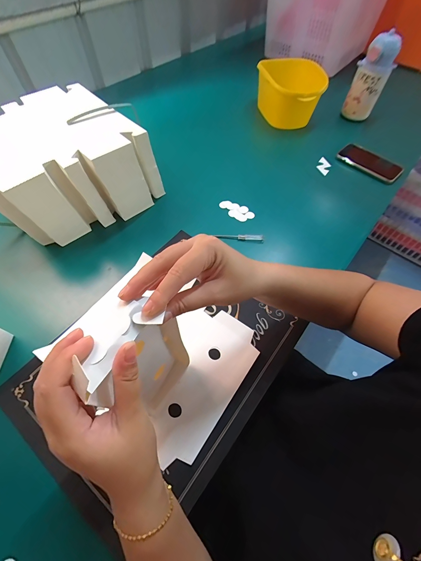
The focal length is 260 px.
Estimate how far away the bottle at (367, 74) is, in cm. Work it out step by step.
Opposite edges: (395, 29), (345, 119)
Actual span ≈ 27.9 cm
Span in pixels = √((395 − 345)² + (119 − 29)²) = 103 px
Depth = focal length × actual span / span in pixels = 260 × 27.9 / 103 = 70.4 cm
